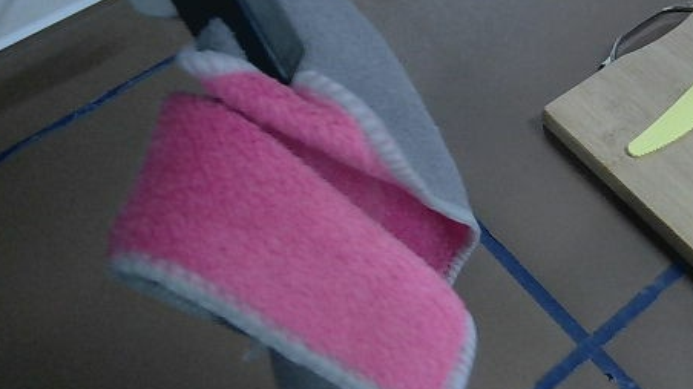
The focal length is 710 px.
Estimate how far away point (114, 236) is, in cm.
18.4
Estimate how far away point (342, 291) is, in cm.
18.9
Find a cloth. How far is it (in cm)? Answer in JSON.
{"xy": [298, 213], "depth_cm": 19.1}
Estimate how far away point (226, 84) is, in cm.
20.6
